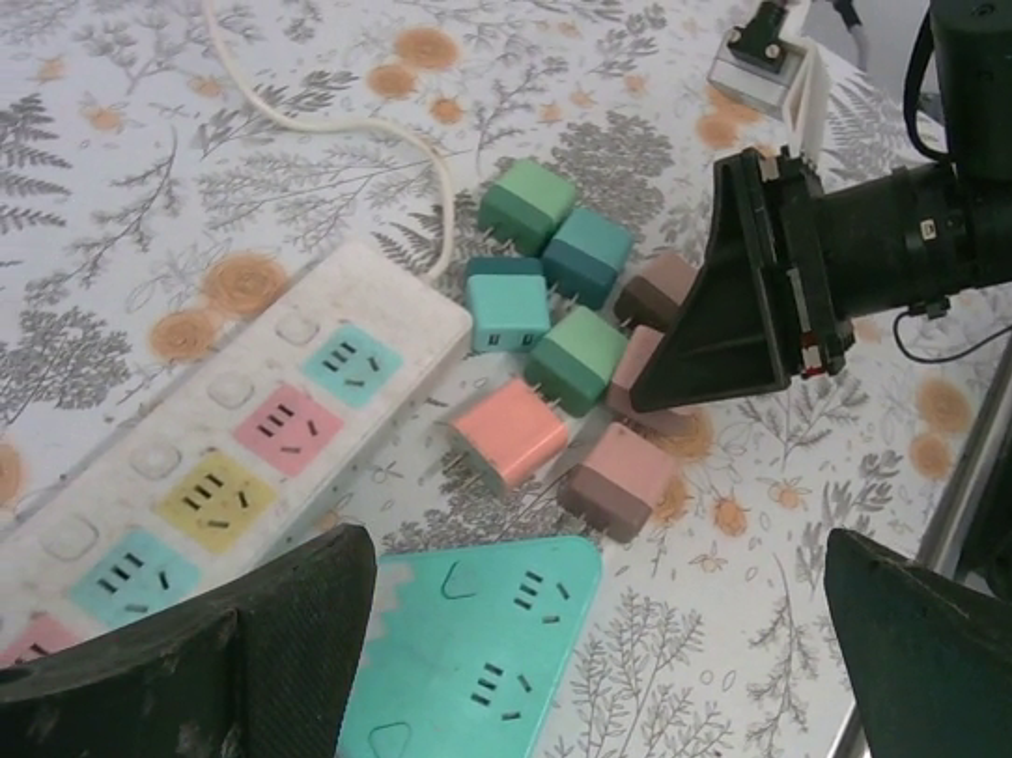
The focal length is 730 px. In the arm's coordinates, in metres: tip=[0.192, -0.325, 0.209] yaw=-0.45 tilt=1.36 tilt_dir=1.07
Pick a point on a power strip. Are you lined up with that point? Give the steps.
Power strip: at (475, 630)
Going straight down, the gripper lands at: (503, 682)
Offset right in the picture ≈ -0.014 m
Offset up in the picture ≈ 0.019 m
Picture right, in the arm's axes = (cos(yaw), sin(yaw)) = (cos(-0.45), sin(-0.45)) = (0.900, -0.435)
Picture up, in the arm's axes = (-sin(yaw), cos(yaw)) = (0.435, 0.900)
Move = offset right × picture right + offset up × picture up = -0.014 × (0.900, -0.435) + 0.019 × (0.435, 0.900) = (-0.004, 0.023) m
Goal = tip + move = (0.192, -0.325) + (-0.004, 0.023) = (0.188, -0.302) m
Distance to move = √((-0.004)² + 0.023²) = 0.023 m
Lined up (within 0.02 m)? 0.023 ≥ 0.02, so no
